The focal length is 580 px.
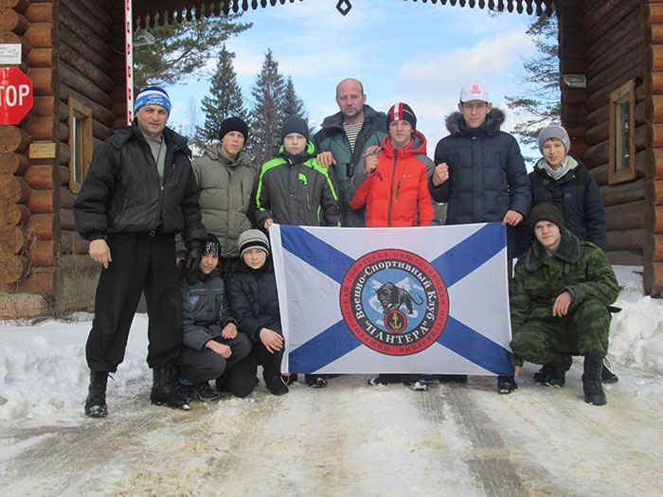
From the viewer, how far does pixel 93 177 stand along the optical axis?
3371 millimetres

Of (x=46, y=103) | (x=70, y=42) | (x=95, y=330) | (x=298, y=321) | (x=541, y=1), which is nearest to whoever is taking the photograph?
(x=95, y=330)

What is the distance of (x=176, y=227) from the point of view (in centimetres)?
365

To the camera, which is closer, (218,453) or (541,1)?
(218,453)

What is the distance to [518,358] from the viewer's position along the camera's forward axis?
395cm

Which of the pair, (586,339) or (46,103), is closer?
(586,339)

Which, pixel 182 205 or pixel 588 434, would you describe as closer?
pixel 588 434

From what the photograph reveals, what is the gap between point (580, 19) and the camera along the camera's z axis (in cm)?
1030

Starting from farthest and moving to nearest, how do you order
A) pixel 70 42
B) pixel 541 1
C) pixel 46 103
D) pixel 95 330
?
pixel 541 1
pixel 70 42
pixel 46 103
pixel 95 330

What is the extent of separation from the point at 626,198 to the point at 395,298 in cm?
578

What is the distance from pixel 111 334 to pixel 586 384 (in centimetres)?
297

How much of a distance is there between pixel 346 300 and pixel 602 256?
1800 millimetres

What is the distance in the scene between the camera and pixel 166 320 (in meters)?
3.67

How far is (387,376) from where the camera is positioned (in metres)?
4.21

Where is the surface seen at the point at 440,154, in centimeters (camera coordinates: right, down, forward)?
(84, -72, 445)

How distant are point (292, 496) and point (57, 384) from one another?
2208 millimetres

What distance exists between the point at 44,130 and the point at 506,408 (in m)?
5.80

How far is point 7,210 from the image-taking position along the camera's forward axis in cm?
630

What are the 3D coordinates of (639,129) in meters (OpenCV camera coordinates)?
(4.13, -1.60, 7.71)

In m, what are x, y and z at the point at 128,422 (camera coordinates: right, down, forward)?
(-1.16, 0.99, 3.28)

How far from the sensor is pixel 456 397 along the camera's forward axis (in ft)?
12.4

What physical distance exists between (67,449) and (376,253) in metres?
2.34

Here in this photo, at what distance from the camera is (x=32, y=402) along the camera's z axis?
343cm
